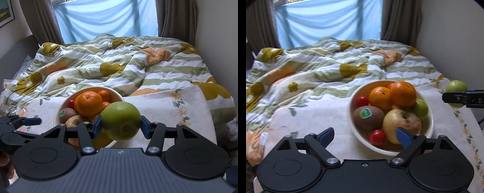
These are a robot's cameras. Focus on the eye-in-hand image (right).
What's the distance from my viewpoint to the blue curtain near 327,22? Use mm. 981 mm
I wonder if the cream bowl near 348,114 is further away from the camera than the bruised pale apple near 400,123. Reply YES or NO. YES
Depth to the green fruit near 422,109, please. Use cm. 20.9 cm
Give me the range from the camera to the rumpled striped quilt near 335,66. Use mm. 617 mm
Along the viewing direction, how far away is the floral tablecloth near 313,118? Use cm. 24.4 cm
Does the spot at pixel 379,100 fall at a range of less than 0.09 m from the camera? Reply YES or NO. NO
